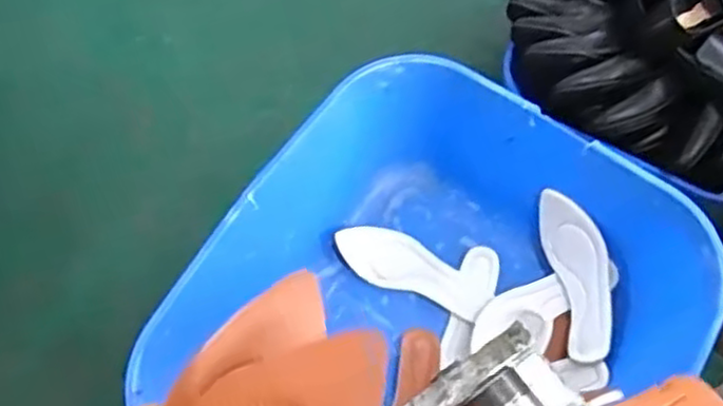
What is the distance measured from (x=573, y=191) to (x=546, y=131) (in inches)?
3.49

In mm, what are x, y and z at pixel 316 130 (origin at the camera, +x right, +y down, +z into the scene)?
(-58, -92, 936)

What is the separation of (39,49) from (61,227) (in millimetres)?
484

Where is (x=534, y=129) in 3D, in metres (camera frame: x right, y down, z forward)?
(0.216, -0.092, 0.920)

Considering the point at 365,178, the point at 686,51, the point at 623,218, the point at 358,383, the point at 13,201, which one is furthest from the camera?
the point at 13,201

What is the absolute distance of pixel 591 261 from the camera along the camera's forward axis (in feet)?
3.078

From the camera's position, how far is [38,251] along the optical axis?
144.4 cm

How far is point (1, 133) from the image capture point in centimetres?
158.3

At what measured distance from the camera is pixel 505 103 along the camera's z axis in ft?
3.007

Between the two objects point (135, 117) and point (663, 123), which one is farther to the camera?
point (135, 117)

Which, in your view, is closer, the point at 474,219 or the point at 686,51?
the point at 474,219

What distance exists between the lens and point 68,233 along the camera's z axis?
1.460 m

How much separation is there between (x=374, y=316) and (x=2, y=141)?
102.5cm

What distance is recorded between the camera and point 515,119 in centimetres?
92.3

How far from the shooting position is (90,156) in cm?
155.2

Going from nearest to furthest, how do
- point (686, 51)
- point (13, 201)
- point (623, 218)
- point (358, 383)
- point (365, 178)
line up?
point (358, 383)
point (623, 218)
point (365, 178)
point (686, 51)
point (13, 201)

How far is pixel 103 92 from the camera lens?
64.89 inches

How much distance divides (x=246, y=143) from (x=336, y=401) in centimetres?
122.4

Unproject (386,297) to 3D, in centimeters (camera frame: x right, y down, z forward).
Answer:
(3.4, 12.6, 98.0)

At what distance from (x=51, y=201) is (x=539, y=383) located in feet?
4.281

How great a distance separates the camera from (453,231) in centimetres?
100.8

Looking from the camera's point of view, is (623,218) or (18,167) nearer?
(623,218)

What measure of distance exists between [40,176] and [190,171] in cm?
33.2
